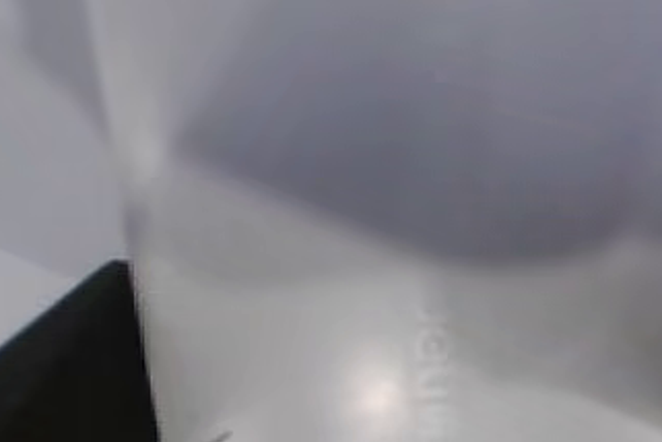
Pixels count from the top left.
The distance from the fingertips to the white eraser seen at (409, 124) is 30 millimeters.
